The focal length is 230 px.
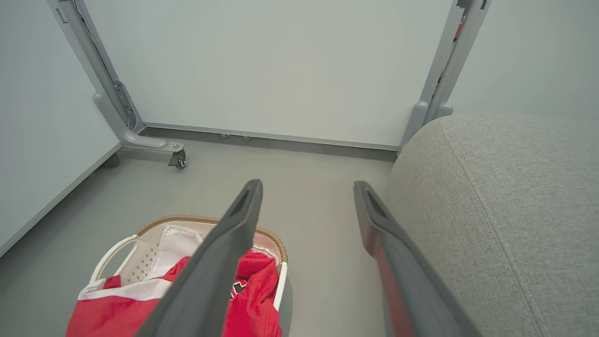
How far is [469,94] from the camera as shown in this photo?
609mm

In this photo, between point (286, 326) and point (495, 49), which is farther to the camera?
point (495, 49)

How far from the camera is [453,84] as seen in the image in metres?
0.60

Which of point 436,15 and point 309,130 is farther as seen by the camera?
point 309,130

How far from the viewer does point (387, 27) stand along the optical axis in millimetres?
540

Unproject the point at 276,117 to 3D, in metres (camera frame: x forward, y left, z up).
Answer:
(0.748, 0.073, 0.160)

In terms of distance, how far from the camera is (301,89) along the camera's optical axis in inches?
26.50

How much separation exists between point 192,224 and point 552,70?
910 millimetres

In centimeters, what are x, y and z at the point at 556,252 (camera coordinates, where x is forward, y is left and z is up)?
(19.3, -22.9, -7.6)

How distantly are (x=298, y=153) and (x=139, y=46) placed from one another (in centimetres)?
58.7

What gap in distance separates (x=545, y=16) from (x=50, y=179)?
4.039ft

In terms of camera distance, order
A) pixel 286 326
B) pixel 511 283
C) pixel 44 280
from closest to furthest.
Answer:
pixel 511 283 < pixel 286 326 < pixel 44 280

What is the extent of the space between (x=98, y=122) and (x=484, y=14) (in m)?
1.04

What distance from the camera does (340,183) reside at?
72.7 cm

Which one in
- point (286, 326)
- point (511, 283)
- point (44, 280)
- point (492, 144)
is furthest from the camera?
point (44, 280)

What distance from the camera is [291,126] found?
0.76 meters

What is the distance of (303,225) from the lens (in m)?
0.61

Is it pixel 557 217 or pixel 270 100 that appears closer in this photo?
pixel 557 217

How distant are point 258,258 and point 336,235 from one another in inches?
10.31

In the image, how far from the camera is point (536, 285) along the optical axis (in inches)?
7.25

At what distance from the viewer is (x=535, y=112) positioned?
1.979ft

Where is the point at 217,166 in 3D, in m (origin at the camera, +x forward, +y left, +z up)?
(0.786, 0.280, 0.002)

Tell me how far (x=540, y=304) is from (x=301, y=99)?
25.09 inches
